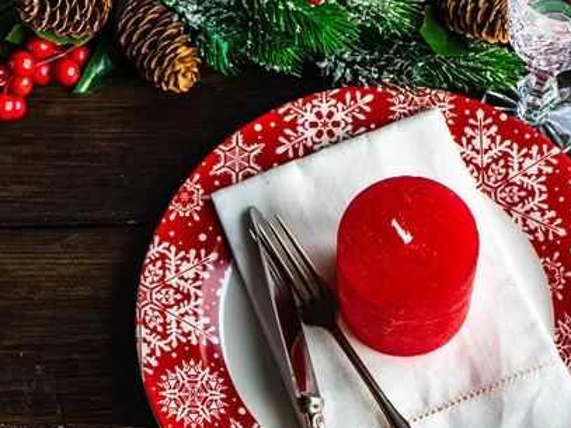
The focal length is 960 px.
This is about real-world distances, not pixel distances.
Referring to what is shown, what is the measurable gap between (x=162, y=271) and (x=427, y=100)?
10.4 inches

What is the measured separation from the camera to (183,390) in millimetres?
738

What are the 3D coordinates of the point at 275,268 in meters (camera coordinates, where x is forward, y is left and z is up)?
(0.75, 0.01, -0.04)

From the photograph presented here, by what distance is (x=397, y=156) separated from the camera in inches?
31.1

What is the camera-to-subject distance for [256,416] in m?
0.73

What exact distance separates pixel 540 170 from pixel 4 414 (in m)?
0.48

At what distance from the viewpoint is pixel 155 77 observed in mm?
854

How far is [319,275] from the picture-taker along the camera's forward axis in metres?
0.75

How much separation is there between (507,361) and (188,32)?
1.32ft

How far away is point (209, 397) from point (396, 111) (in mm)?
285

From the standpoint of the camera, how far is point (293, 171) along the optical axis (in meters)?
0.79

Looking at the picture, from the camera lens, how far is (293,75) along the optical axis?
87cm

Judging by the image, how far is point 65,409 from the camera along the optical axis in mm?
771

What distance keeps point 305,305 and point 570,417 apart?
21cm

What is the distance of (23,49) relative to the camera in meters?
0.87

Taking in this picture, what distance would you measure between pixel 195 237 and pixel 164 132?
13cm

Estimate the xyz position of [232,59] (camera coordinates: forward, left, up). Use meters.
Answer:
(0.87, 0.05, 0.14)

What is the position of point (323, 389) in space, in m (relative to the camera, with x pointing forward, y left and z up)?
(0.73, -0.03, -0.13)
